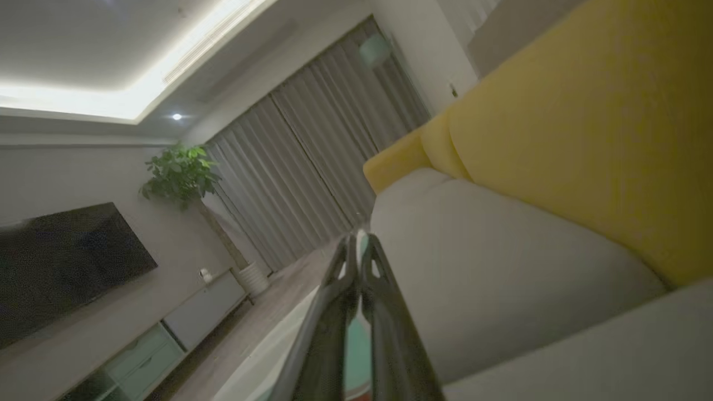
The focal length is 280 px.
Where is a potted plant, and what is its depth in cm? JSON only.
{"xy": [179, 172], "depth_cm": 286.9}
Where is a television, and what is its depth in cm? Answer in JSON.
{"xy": [67, 262], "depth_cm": 183.9}
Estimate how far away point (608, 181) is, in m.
0.41
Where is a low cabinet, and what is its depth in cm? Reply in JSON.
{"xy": [200, 311], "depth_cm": 233.4}
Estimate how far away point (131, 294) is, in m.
2.15
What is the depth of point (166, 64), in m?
2.64
